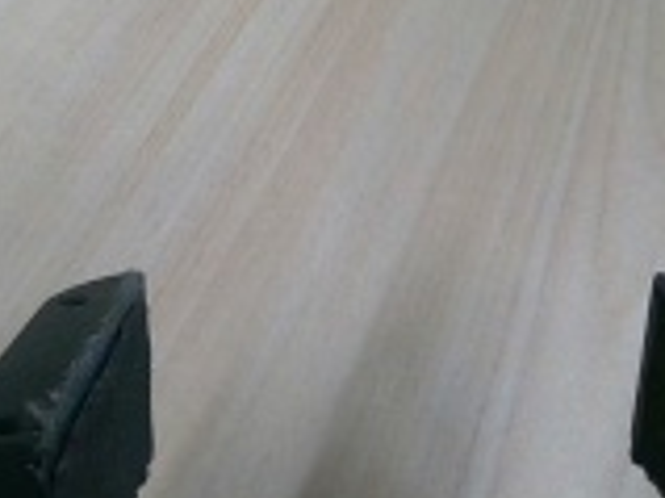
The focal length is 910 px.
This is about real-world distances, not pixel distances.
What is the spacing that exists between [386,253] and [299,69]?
37 mm

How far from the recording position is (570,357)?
14.9cm

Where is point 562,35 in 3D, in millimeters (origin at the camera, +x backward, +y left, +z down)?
(-179, -45, -42)

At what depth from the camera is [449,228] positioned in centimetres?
15.4

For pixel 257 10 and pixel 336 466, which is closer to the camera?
pixel 336 466

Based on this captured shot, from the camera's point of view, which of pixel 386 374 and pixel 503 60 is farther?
pixel 503 60

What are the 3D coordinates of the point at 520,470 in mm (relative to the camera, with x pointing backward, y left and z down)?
(-138, -29, 34)

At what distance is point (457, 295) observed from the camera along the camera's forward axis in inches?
5.87

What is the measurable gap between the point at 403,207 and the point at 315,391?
3.6 centimetres

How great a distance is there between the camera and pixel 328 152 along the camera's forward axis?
6.09 inches

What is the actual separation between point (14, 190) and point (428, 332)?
6.8cm

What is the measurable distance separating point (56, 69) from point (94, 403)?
8.8cm

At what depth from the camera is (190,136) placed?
15.0 centimetres

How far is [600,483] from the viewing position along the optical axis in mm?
141

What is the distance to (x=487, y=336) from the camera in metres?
0.147

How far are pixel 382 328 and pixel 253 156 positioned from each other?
1.41 inches

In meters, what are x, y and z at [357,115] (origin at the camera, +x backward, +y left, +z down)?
(-0.159, -0.004, -0.023)

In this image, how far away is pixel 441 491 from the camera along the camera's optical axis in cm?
13.4

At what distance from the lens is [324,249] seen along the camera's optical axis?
0.481ft

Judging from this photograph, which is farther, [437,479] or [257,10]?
[257,10]

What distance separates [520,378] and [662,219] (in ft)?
0.146
